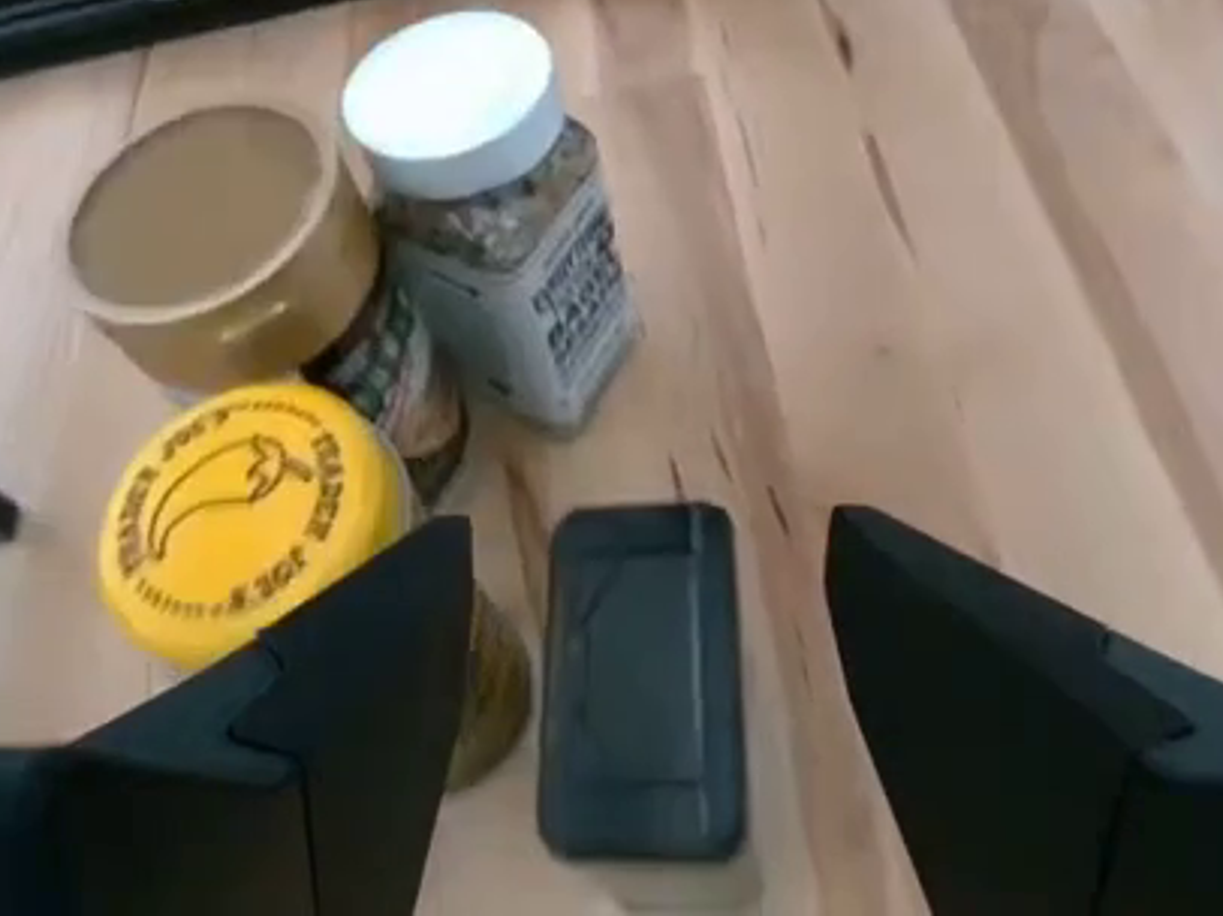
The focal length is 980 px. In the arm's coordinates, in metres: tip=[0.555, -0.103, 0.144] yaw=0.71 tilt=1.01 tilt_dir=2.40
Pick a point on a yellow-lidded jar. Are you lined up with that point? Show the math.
Yellow-lidded jar: at (254, 525)
Spot straight below the gripper: (701, 705)
Error right in the picture ≈ -0.064 m
Error up in the picture ≈ 0.022 m
Picture right, in the arm's axes = (cos(yaw), sin(yaw)) = (cos(0.71), sin(0.71)) = (0.758, 0.652)
Picture up, in the arm's axes = (-sin(yaw), cos(yaw)) = (-0.652, 0.758)
Move = error right × picture right + error up × picture up = -0.064 × (0.758, 0.652) + 0.022 × (-0.652, 0.758) = (-0.063, -0.025) m
New position = tip + move = (0.555, -0.103) + (-0.063, -0.025) = (0.492, -0.128) m
Length of the move = √((-0.063)² + (-0.025)²) = 0.068 m
Lined up (within 0.02 m)? 0.068 ≥ 0.02, so no
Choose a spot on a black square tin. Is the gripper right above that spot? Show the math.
Black square tin: at (640, 691)
Spot straight below the gripper: (701, 705)
Error right in the picture ≈ -0.009 m
Error up in the picture ≈ 0.004 m
Picture right, in the arm's axes = (cos(yaw), sin(yaw)) = (cos(0.71), sin(0.71)) = (0.758, 0.652)
Picture up, in the arm's axes = (-sin(yaw), cos(yaw)) = (-0.652, 0.758)
Move = error right × picture right + error up × picture up = -0.009 × (0.758, 0.652) + 0.004 × (-0.652, 0.758) = (-0.009, -0.003) m
New position = tip + move = (0.555, -0.103) + (-0.009, -0.003) = (0.546, -0.106) m
Length of the move = √((-0.009)² + (-0.003)²) = 0.009 m
Lined up (within 0.02 m)? 0.009 < 0.02, so yes
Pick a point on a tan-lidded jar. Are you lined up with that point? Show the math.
Tan-lidded jar: at (221, 239)
Spot straight below the gripper: (701, 705)
Error right in the picture ≈ -0.082 m
Error up in the picture ≈ 0.084 m
Picture right, in the arm's axes = (cos(yaw), sin(yaw)) = (cos(0.71), sin(0.71)) = (0.758, 0.652)
Picture up, in the arm's axes = (-sin(yaw), cos(yaw)) = (-0.652, 0.758)
Move = error right × picture right + error up × picture up = -0.082 × (0.758, 0.652) + 0.084 × (-0.652, 0.758) = (-0.117, 0.010) m
New position = tip + move = (0.555, -0.103) + (-0.117, 0.010) = (0.438, -0.093) m
Length of the move = √((-0.117)² + 0.010²) = 0.117 m
Lined up (within 0.02 m)? 0.117 ≥ 0.02, so no
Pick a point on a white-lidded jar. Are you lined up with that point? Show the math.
White-lidded jar: at (480, 176)
Spot straight below the gripper: (701, 705)
Error right in the picture ≈ -0.034 m
Error up in the picture ≈ 0.100 m
Picture right, in the arm's axes = (cos(yaw), sin(yaw)) = (cos(0.71), sin(0.71)) = (0.758, 0.652)
Picture up, in the arm's axes = (-sin(yaw), cos(yaw)) = (-0.652, 0.758)
Move = error right × picture right + error up × picture up = -0.034 × (0.758, 0.652) + 0.100 × (-0.652, 0.758) = (-0.091, 0.054) m
New position = tip + move = (0.555, -0.103) + (-0.091, 0.054) = (0.464, -0.049) m
Length of the move = √((-0.091)² + 0.054²) = 0.106 m
Lined up (within 0.02 m)? 0.106 ≥ 0.02, so no
